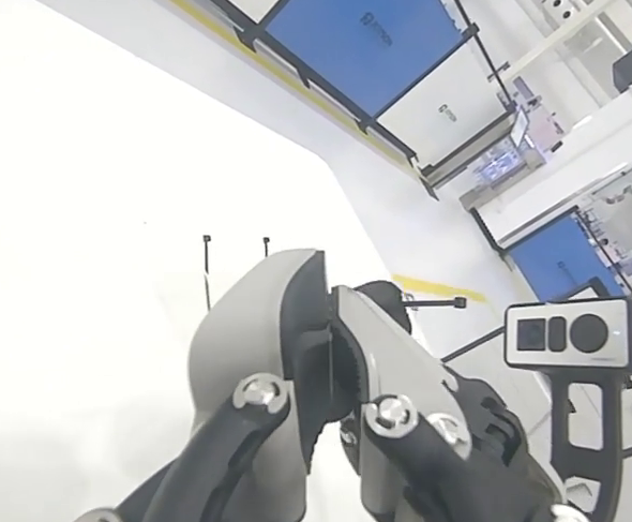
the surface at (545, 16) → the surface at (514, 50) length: 35 cm
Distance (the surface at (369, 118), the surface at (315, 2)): 100 cm
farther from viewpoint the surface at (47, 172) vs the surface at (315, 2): the surface at (315, 2)
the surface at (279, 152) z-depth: 63 cm
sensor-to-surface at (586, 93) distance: 403 cm
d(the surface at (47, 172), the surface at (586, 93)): 463 cm
